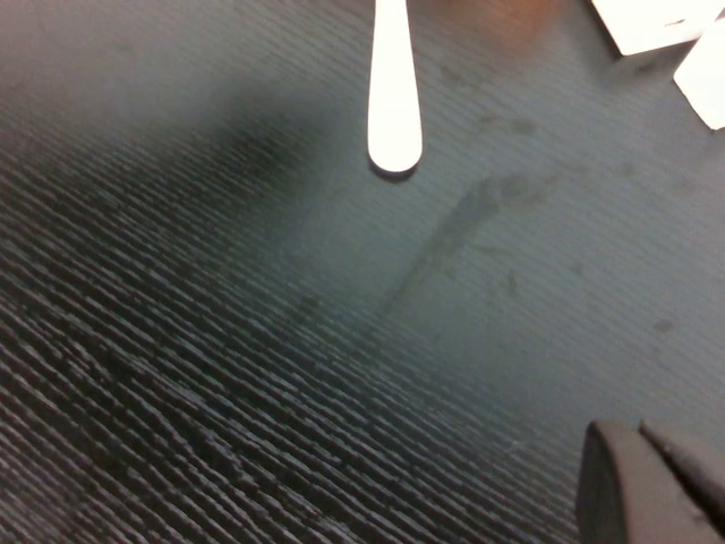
Query: Report the point-to-point distance between point (x=147, y=48) and point (x=511, y=85). Answer in metres.
Result: 0.160 m.
Query: the camera and point (x=650, y=272) less than 0.4 m apart? (Y/N)
Result: Y.
Query: How far away does point (x=147, y=48) sit from the point where this was shot? Answer in metres.
Result: 0.302 m.
